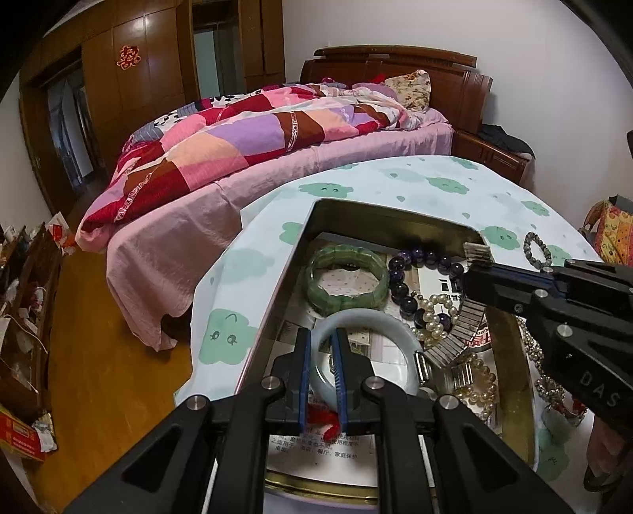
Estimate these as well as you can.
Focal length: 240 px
range to the point at [156, 281]:
24 inches
range to the point at [450, 265]:
8 inches
range to the point at [313, 346]:
5 inches
